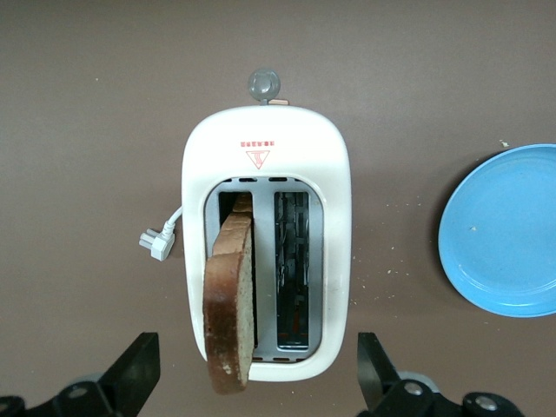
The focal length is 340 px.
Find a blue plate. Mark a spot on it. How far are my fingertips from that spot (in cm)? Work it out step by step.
Where the fingertips would meet: pixel (260, 339), depth ≈ 16.4 cm
Blue plate: pixel (504, 234), depth ≈ 38.9 cm
Forward = object depth - fingertip depth = 38.9 - 16.4 = 22.5 cm
Right of the fingertips ≈ 27.1 cm
Down from the fingertips ≈ -3.6 cm
Distance = sqrt(forward^2 + right^2 + down^2) = sqrt(22.5^2 + 27.1^2 + (-3.6)^2) = 35.4 cm
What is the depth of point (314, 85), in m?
0.378
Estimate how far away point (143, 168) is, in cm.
41.2
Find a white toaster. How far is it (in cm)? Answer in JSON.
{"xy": [338, 174], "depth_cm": 23.9}
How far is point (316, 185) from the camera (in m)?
0.239
